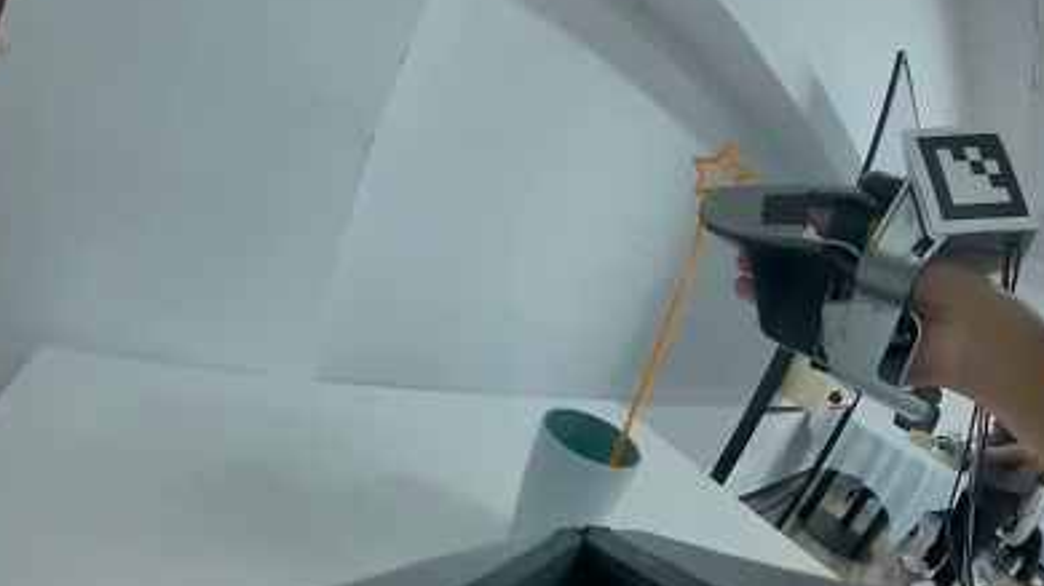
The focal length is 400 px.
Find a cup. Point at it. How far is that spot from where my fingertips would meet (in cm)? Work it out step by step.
Where the fingertips would meet: pixel (600, 524), depth ≈ 11.0 cm
Cup: pixel (571, 482), depth ≈ 26.2 cm
Ahead = object depth - fingertip depth = 26.2 - 11.0 = 15.2 cm
Right of the fingertips ≈ -0.9 cm
Down from the fingertips ≈ 4.4 cm
Straight-line distance = sqrt(ahead^2 + right^2 + down^2) = sqrt(15.2^2 + (-0.9)^2 + 4.4^2) = 15.8 cm
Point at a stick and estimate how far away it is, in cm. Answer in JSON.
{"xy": [670, 311], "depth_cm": 100.8}
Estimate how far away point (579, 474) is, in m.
0.259
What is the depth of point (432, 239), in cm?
60.2
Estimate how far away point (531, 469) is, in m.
0.278
